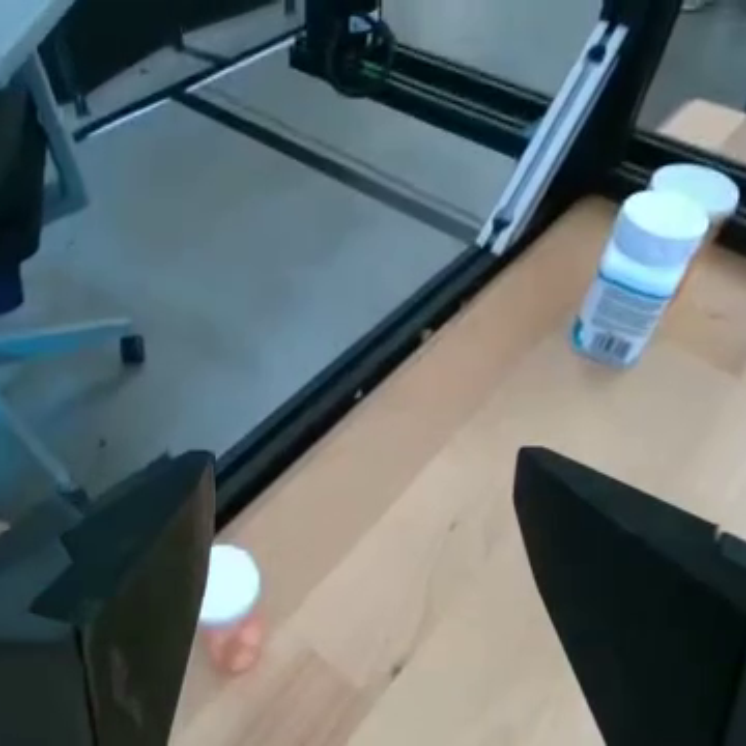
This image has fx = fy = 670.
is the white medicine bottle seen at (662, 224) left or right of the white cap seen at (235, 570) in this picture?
right
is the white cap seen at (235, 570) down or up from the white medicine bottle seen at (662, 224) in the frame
down
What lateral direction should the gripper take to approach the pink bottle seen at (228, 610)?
left
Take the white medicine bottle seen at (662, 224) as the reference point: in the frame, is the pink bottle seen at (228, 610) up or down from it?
down
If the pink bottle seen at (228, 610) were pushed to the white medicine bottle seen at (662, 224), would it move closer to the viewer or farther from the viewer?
farther
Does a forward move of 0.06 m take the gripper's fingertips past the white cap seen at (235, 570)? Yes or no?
no
